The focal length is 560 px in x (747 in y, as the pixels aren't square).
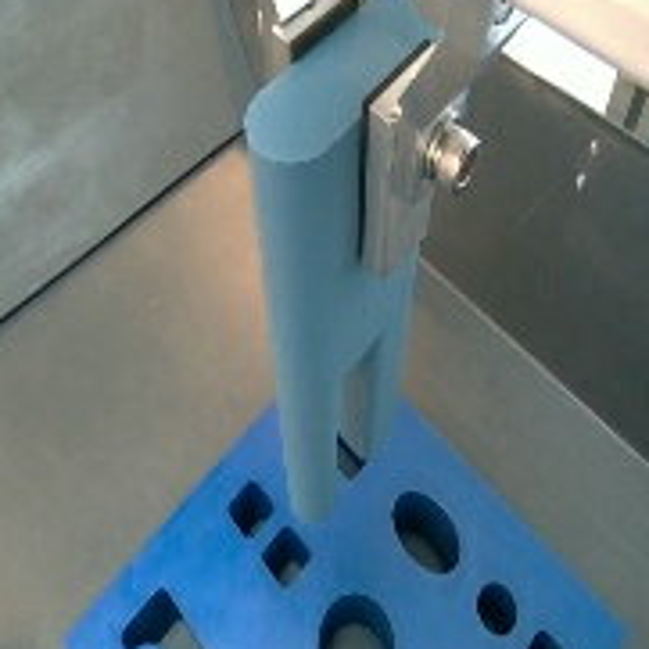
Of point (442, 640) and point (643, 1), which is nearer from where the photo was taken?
point (643, 1)

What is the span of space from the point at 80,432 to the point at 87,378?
38mm

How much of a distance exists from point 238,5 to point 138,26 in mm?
104

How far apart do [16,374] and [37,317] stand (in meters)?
0.045

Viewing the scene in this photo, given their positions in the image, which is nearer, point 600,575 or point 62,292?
point 600,575

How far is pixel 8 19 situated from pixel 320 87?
0.462 m

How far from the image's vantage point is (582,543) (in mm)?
387

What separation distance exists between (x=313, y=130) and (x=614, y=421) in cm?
38.9

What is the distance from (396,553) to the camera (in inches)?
13.25

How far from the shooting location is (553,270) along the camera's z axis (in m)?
0.420

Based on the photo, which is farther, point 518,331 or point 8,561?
point 518,331

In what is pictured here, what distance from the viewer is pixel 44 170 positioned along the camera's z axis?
0.492 m

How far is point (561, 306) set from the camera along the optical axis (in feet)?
1.395

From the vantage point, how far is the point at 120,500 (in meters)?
0.408

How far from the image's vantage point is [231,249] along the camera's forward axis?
519mm

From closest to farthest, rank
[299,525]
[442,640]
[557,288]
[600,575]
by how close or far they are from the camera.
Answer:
1. [442,640]
2. [299,525]
3. [600,575]
4. [557,288]

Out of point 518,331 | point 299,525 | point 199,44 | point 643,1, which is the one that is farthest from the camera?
point 199,44

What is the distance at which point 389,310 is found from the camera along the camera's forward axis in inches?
6.93

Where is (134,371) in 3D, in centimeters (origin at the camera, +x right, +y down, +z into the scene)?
(-15.6, 2.9, 46.0)

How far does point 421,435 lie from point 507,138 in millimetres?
179

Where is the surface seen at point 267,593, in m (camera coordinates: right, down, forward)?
(-0.034, 0.118, 0.327)

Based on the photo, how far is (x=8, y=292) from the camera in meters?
0.485

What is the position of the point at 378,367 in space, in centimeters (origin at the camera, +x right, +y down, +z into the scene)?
(1.9, 1.1, 19.4)
